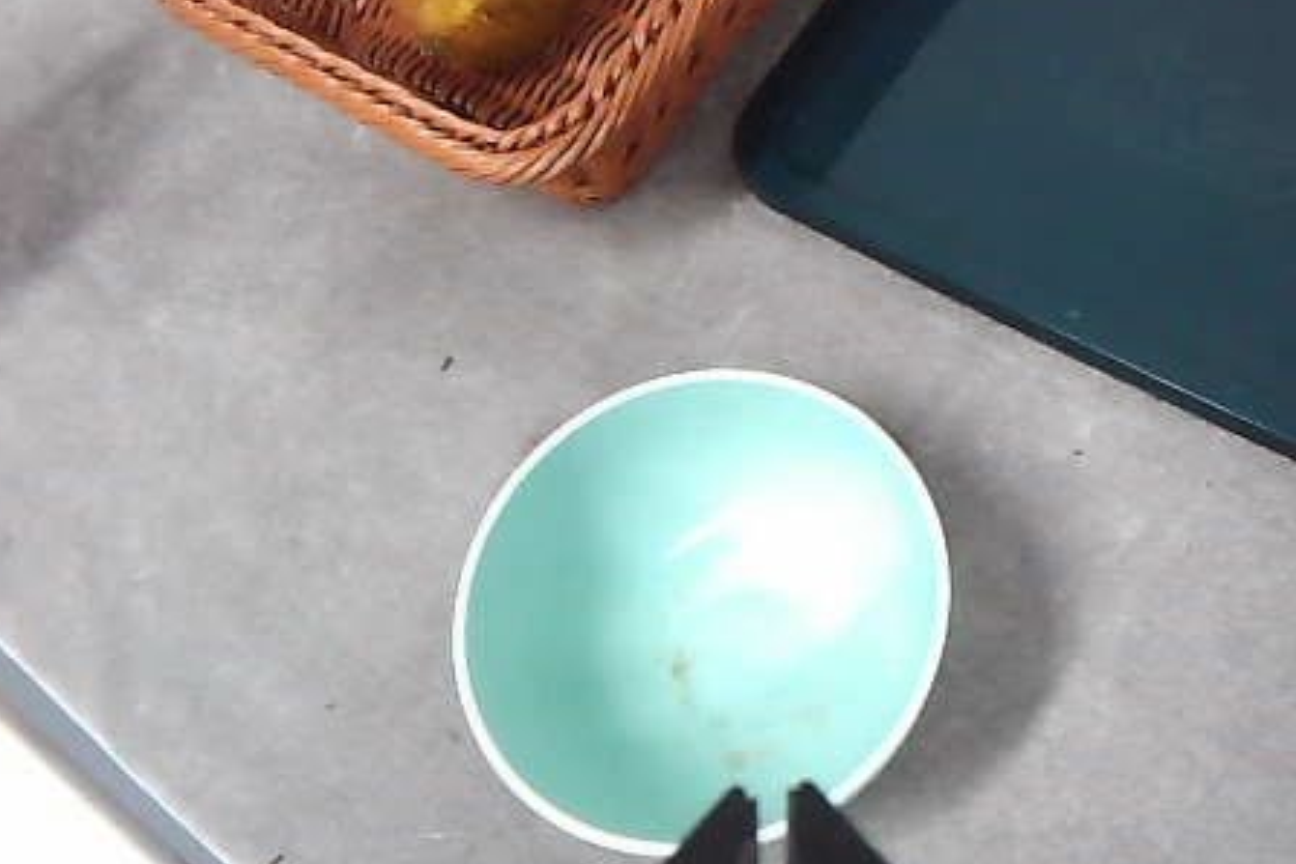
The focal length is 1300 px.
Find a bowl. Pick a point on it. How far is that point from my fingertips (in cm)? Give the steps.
Where the fingertips would meet: at (776, 829), depth ≈ 12.3 cm
Bowl: at (700, 613), depth ≈ 36.2 cm
Ahead = object depth − fingertip depth = 36.2 − 12.3 = 23.9 cm
Right of the fingertips ≈ -1.9 cm
Down from the fingertips ≈ -0.2 cm
Distance = √(ahead² + right² + down²) = √(23.9² + (-1.9)² + (-0.2)²) = 24.0 cm
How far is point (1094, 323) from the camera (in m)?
0.364
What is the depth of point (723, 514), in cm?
36.3
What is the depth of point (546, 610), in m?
0.344
